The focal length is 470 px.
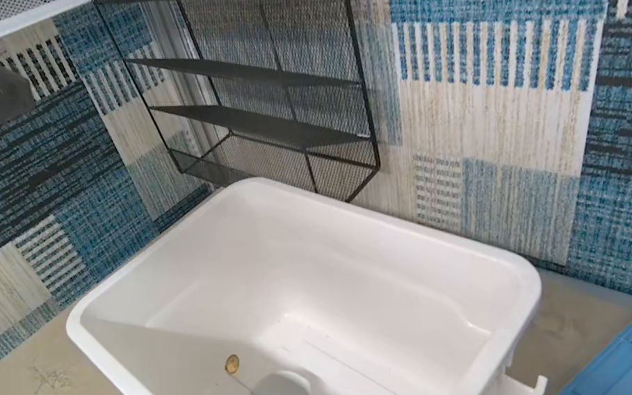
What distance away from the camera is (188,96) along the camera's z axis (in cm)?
85.5

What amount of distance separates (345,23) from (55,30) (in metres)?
0.427

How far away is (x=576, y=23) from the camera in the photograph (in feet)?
1.467

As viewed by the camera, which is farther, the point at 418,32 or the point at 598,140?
the point at 418,32

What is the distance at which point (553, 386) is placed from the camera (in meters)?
0.429

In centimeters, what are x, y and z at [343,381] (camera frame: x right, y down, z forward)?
(2.8, 18.3, 47.6)

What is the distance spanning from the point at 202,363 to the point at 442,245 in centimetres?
29.0

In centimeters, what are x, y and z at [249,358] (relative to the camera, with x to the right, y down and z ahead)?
(-7.9, 17.8, 53.0)

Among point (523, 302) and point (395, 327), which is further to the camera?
point (395, 327)

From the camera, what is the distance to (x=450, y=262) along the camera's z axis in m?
0.363

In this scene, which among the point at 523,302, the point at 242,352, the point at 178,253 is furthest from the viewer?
the point at 242,352

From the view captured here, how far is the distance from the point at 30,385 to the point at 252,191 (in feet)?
1.295

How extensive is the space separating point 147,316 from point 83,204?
41.3 cm

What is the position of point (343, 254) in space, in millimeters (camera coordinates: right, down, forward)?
(25, 54, 450)

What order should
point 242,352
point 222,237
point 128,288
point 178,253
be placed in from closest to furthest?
1. point 128,288
2. point 178,253
3. point 222,237
4. point 242,352

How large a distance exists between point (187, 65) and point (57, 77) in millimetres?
233

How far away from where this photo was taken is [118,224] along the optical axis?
0.824 metres

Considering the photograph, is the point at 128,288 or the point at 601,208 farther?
the point at 601,208

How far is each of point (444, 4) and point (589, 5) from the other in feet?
0.443

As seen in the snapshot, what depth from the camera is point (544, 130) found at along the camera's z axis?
509mm

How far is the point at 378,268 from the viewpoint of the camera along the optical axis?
42.3 centimetres

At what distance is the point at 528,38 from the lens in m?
0.480

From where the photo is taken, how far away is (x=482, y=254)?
0.340 m
